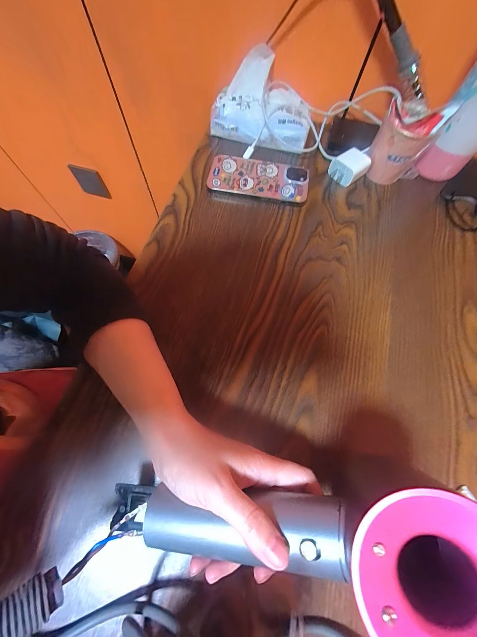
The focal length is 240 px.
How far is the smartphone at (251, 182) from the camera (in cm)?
35.2
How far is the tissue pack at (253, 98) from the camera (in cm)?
36.5
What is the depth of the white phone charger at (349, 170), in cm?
35.5
